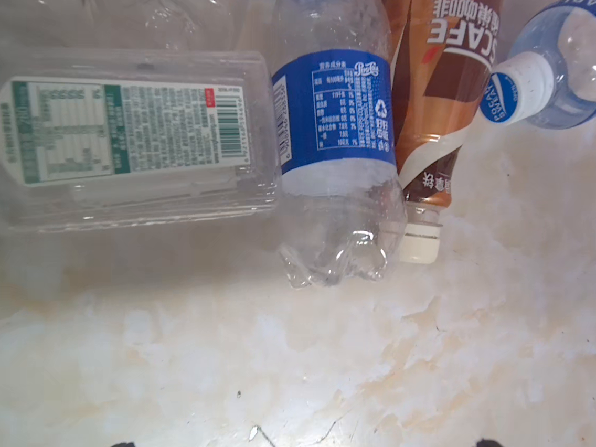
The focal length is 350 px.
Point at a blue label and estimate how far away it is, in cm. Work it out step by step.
Position in the image: (332, 87)
Endpoints: (329, 50), (338, 159)
Size in the image = sqrt((338 - 329)**2 + (159 - 50)**2) = 109 px
Physical size ~ 4.1 cm
Distance = focal length * physical size / size in the image = 350 * 4.1 / 109 = 13.2 cm
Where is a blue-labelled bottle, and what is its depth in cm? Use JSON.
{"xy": [595, 48], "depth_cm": 17.4}
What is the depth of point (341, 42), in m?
0.144
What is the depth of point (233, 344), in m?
0.183
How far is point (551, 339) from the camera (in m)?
0.241
